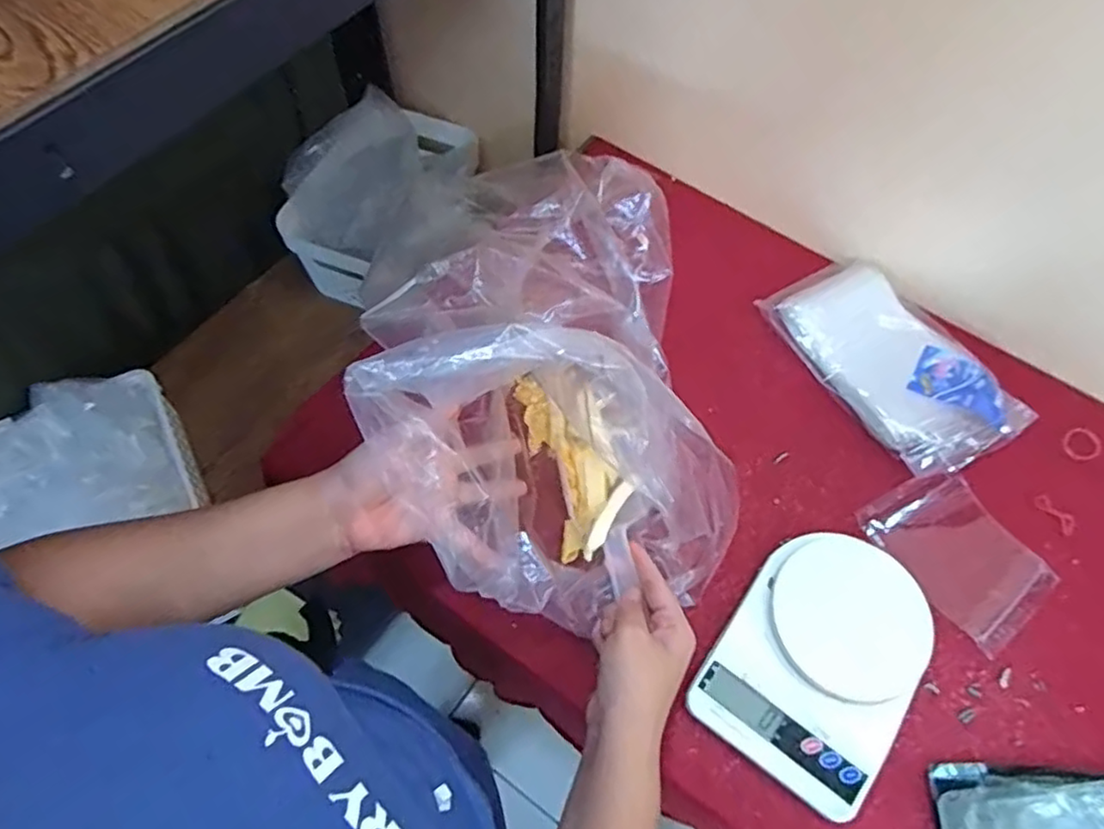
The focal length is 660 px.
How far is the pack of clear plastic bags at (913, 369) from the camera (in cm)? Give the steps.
Opposite edges: (802, 279), (986, 453)
Real size ≈ 22.9 cm
Apparent size = √((986 − 802)² + (453 − 279)²) = 253 px
Distance from the camera = focal length × real size ÷ apparent size = 660 × 22.9 ÷ 253 = 59.7 cm
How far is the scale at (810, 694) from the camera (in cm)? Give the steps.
Opposite edges: (891, 556), (760, 768)
Real size ≈ 18.0 cm
Apparent size = √((891 − 760)² + (768 − 556)²) = 249 px
Distance from the camera = focal length × real size ÷ apparent size = 660 × 18.0 ÷ 249 = 47.7 cm
